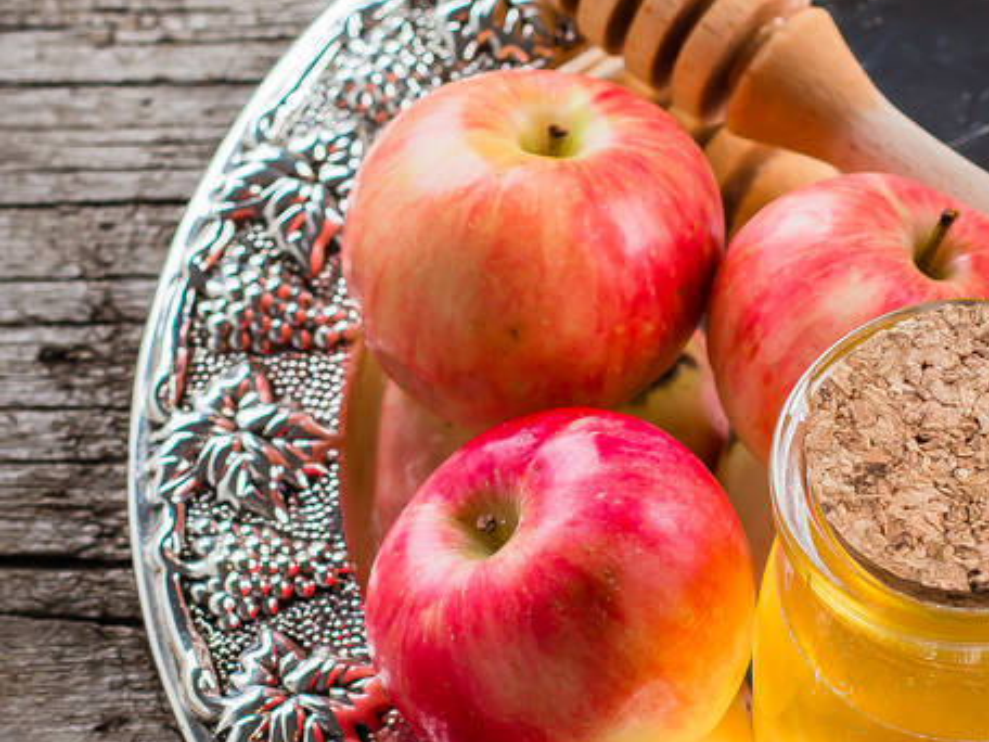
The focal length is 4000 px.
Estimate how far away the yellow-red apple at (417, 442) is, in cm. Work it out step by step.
Endpoints: (337, 474), (703, 341)
Actual size ≈ 6.3 cm
Apparent size = √((703 − 337)² + (474 − 341)²) = 389 px
Depth = focal length × actual size / apparent size = 4000 × 6.3 / 389 = 64.8 cm
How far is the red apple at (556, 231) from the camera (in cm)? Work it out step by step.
Endpoints: (342, 250), (724, 250)
Actual size ≈ 5.9 cm
Apparent size = 724 − 342 = 382 px
Depth = focal length × actual size / apparent size = 4000 × 5.9 / 382 = 61.8 cm
